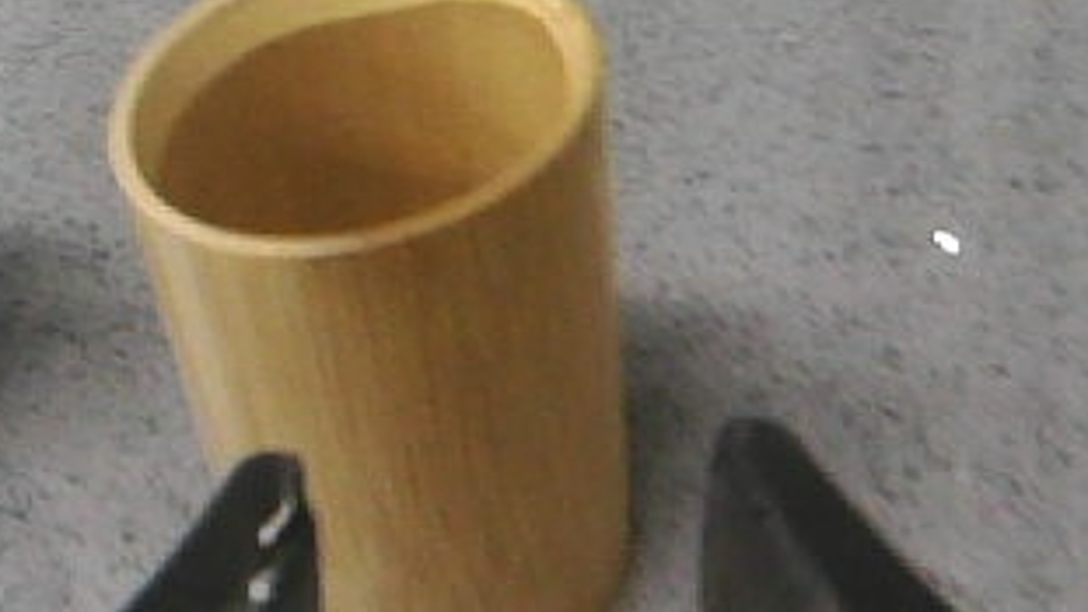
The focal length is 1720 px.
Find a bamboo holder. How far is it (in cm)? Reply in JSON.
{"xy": [362, 138], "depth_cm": 33.1}
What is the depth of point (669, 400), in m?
0.39
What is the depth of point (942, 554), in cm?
35.3
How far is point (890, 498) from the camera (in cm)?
36.5
